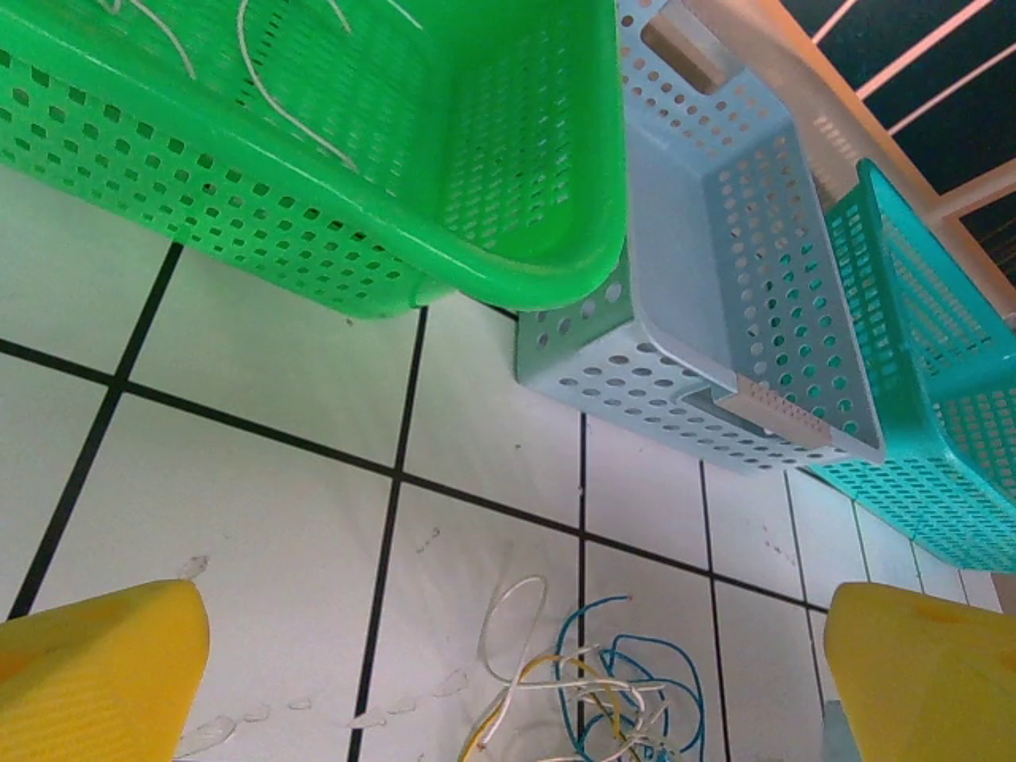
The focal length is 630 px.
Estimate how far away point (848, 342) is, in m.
0.377
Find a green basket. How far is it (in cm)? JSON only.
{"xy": [937, 345], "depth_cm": 62.8}
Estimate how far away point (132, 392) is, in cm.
19.3
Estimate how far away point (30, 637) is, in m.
0.073
